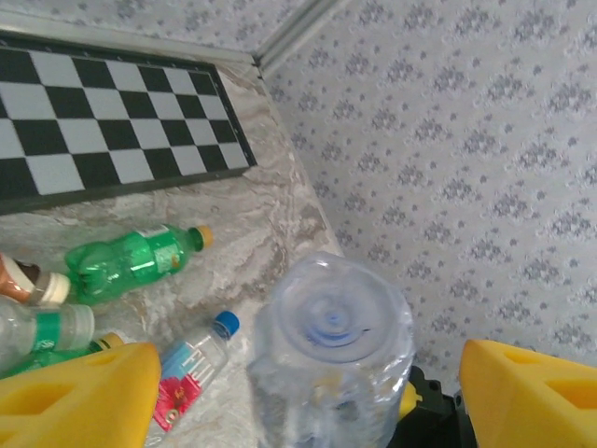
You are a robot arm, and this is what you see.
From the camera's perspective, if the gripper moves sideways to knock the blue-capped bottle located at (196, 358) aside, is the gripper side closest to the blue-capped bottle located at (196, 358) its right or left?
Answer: left
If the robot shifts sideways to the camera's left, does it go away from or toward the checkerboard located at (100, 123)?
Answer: toward
